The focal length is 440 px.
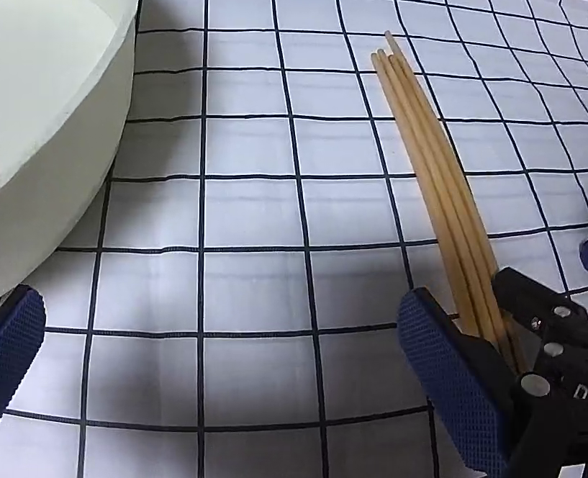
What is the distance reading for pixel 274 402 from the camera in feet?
0.55

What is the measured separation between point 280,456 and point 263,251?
8.8cm

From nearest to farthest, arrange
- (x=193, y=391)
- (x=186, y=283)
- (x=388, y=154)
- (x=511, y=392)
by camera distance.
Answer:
1. (x=511, y=392)
2. (x=193, y=391)
3. (x=186, y=283)
4. (x=388, y=154)

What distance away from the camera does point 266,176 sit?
8.40 inches

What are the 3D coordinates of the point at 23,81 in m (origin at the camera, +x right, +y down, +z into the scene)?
(-0.145, -0.082, 0.195)

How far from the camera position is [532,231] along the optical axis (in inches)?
8.68

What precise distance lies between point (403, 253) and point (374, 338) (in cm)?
4.4

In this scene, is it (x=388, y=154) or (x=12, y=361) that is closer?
(x=12, y=361)

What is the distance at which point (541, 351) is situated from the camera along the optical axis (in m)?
0.13

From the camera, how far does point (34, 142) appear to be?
112mm

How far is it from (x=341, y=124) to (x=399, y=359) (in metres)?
0.13

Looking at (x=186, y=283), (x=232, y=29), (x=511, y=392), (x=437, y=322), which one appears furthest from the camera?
(x=232, y=29)

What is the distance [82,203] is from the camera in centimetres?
16.6

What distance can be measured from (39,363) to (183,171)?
113 millimetres

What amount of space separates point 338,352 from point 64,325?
0.375ft

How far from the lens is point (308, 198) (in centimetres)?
21.1

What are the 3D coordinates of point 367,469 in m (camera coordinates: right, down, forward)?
(0.032, 0.092, 0.158)

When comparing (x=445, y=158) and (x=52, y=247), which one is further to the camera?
(x=445, y=158)

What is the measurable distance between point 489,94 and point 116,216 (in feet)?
0.79

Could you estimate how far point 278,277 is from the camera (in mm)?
191

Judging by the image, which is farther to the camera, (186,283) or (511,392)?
(186,283)

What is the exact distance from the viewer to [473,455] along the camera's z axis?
0.08m

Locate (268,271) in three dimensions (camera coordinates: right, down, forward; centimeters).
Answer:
(-1.1, 1.4, 19.2)
